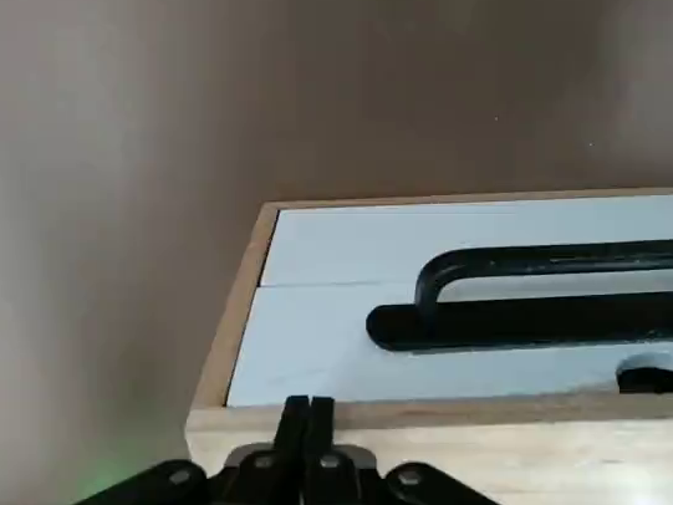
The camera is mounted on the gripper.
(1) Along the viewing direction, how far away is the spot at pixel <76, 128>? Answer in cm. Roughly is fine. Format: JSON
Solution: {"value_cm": 31}
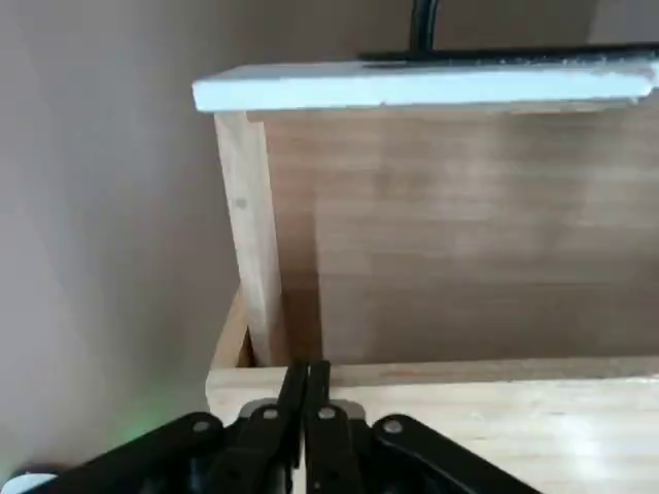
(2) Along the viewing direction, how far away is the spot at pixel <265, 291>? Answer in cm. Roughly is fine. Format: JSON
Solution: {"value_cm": 18}
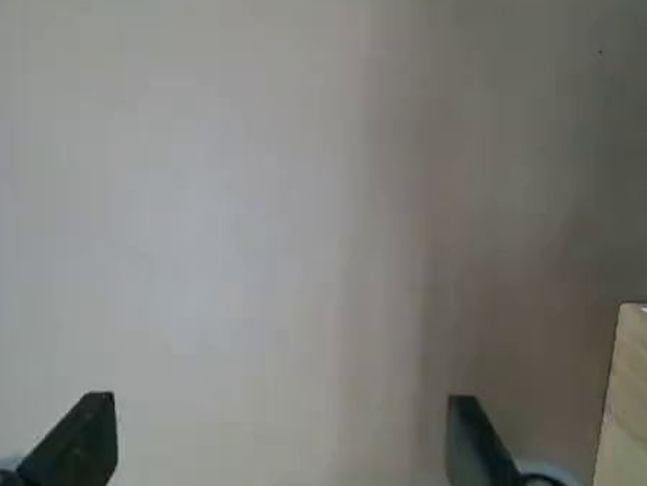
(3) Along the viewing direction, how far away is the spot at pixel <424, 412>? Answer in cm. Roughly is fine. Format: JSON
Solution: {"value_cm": 64}
